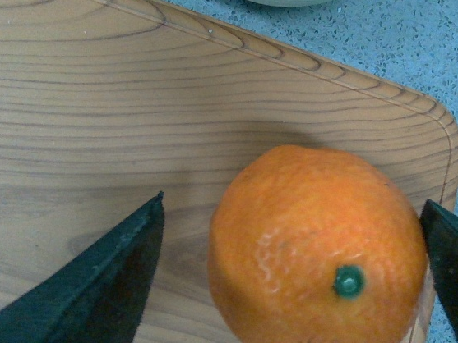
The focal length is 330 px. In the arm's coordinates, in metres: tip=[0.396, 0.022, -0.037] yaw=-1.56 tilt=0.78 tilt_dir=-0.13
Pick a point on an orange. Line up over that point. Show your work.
Orange: at (316, 244)
Going straight down, the gripper lands at: (291, 210)
Offset right in the picture ~ 0.001 m
Offset up in the picture ~ -0.009 m
Picture right, in the arm's axes = (cos(yaw), sin(yaw)) = (cos(-1.56), sin(-1.56)) = (0.011, -1.000)
Picture up, in the arm's axes = (-sin(yaw), cos(yaw)) = (1.000, 0.011)
Move = offset right * picture right + offset up * picture up = 0.001 * (0.011, -1.000) + (-0.009) * (1.000, 0.011) = (-0.009, -0.001) m
New position = tip + move = (0.396, 0.022) + (-0.009, -0.001) = (0.387, 0.021) m
Length of the move = sqrt((-0.009)**2 + (-0.001)**2) = 0.009 m
Lined up already (within 0.02 m)? 0.009 < 0.02, so yes
